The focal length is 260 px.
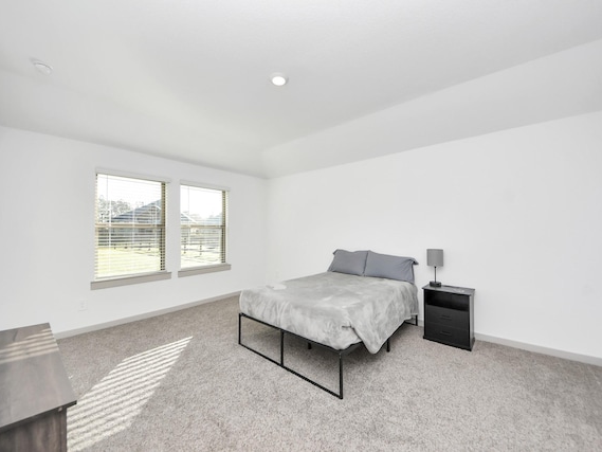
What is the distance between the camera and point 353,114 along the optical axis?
3317 mm

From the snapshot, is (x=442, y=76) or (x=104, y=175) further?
(x=104, y=175)

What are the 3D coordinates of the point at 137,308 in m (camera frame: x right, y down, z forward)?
(-2.40, 1.21, 3.83)

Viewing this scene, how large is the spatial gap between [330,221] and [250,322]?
2167 mm

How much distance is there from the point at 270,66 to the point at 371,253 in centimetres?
283

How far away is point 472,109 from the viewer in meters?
2.93

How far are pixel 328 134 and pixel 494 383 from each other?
3418mm

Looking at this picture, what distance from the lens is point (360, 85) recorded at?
2629mm

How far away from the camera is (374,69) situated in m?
2.38

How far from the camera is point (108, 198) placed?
3.66m

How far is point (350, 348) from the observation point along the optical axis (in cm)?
223

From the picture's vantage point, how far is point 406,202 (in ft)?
12.5

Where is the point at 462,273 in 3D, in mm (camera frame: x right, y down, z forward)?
(2036, 599, 3316)

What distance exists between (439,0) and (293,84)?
4.34 feet

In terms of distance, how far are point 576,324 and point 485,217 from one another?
1.33m

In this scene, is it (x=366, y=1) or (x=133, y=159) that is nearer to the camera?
(x=366, y=1)

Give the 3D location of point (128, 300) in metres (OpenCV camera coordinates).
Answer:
(-2.47, 1.06, 3.75)

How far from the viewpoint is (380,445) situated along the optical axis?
1636 millimetres

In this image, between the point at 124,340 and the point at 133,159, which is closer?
the point at 124,340

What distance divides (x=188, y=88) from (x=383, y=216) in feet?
10.0

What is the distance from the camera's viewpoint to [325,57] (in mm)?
2200

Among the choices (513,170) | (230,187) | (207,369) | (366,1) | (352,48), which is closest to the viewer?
(366,1)

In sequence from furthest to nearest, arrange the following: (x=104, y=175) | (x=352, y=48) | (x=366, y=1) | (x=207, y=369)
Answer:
(x=104, y=175), (x=207, y=369), (x=352, y=48), (x=366, y=1)
